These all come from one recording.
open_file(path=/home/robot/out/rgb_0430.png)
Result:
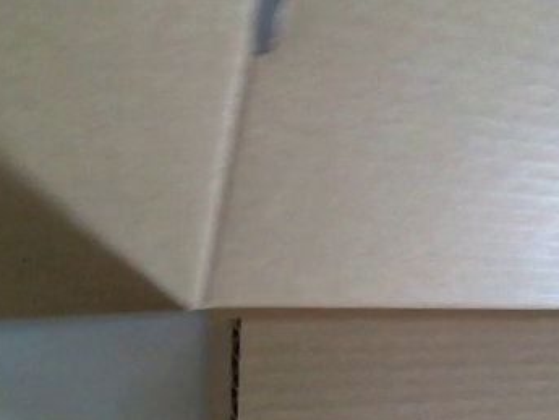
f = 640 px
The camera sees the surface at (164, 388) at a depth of 13.3 centimeters.
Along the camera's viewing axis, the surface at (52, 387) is 12.7 centimeters out.
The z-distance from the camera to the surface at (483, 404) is 15.4 centimeters.
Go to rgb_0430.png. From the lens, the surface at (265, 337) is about 14.1 centimeters away.
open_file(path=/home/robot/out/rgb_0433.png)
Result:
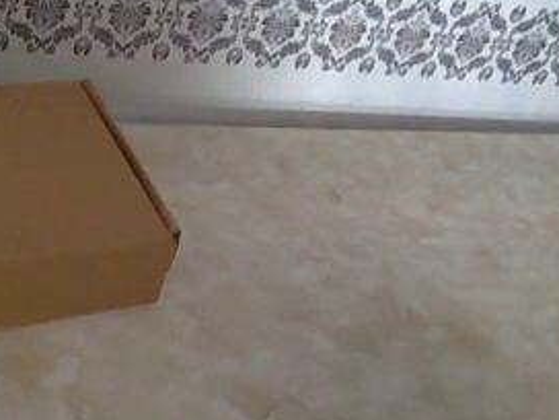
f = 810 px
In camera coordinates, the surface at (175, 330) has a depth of 45.2 centimeters.
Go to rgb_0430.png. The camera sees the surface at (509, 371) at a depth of 15.9 centimeters.
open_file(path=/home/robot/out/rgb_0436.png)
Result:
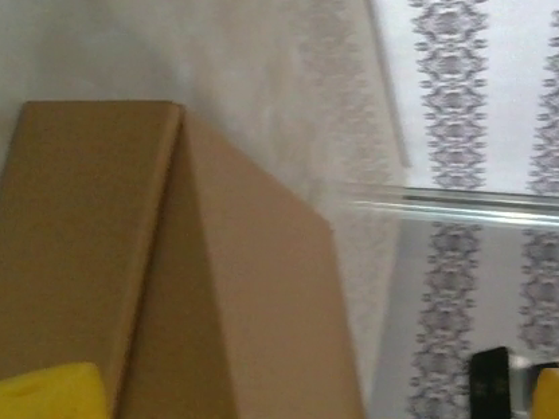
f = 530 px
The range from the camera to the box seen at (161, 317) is 13.0 centimeters.
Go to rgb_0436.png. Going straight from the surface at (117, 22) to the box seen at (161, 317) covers 11.1 centimeters.
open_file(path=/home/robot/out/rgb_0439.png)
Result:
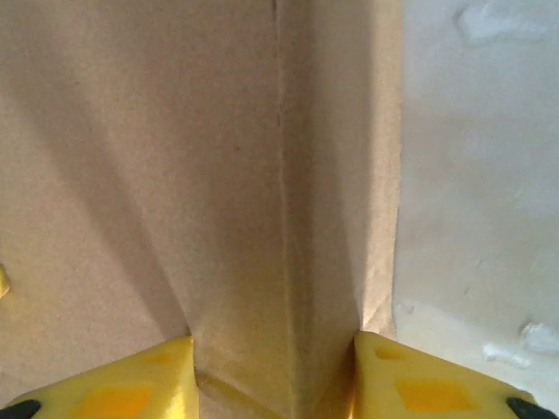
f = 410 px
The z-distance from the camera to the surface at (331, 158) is 7.3 centimeters.
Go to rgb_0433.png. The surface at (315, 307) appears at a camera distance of 50.4 centimeters.
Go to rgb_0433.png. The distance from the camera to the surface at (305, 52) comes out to 65.0 centimeters.
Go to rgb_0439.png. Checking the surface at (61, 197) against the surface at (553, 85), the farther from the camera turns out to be the surface at (61, 197).
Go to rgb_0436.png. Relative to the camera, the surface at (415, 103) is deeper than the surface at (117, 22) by 44.6 centimeters.
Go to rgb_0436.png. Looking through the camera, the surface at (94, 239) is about 13.5 centimeters away.
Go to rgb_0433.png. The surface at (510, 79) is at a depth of 75.5 centimeters.
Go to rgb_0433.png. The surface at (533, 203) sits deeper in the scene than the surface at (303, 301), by 17.7 centimeters.
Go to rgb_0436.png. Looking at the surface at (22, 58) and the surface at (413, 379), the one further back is the surface at (413, 379).
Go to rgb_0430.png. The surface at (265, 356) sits 14.0 centimeters from the camera.
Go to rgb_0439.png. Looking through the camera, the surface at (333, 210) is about 7.6 centimeters away.
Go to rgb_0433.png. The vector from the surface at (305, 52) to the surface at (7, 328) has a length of 34.2 centimeters.
